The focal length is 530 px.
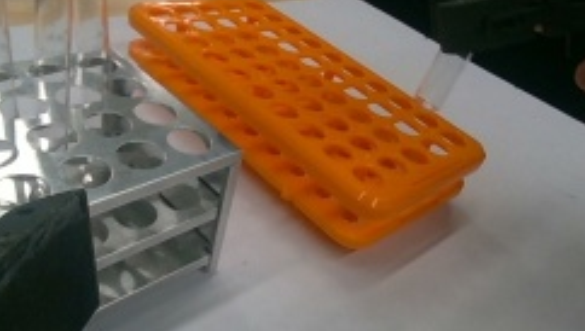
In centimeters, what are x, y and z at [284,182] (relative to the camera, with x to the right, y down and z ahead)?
(-0.5, 1.0, 30.3)

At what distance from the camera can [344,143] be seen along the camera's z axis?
300 mm

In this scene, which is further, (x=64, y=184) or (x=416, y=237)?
(x=416, y=237)

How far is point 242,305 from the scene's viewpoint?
9.89 inches

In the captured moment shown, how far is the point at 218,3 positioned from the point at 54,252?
0.374 metres

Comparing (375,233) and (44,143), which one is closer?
(44,143)

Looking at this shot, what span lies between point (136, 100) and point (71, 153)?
4.9 cm

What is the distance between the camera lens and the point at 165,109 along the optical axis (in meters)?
0.238

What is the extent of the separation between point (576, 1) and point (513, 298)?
16.9 centimetres

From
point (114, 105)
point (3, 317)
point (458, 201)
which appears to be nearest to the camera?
point (3, 317)

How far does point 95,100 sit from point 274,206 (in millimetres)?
127

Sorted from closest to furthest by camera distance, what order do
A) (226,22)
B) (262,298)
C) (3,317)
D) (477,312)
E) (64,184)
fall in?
(3,317) < (64,184) < (262,298) < (477,312) < (226,22)

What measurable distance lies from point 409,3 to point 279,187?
113.7 centimetres

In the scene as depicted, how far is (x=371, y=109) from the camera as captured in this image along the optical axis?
1.137ft

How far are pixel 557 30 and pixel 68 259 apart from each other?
0.213 m

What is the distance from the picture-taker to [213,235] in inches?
9.72

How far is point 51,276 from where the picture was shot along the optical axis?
0.076 metres

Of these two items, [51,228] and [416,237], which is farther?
[416,237]

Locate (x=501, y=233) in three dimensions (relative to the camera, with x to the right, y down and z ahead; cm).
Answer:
(14.1, 4.6, 35.3)

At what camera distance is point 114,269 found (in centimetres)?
22.5

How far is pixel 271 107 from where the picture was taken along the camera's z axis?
31.4 centimetres

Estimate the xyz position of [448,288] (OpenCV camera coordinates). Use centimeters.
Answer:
(8.9, 7.1, 29.6)

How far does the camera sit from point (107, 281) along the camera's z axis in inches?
8.69
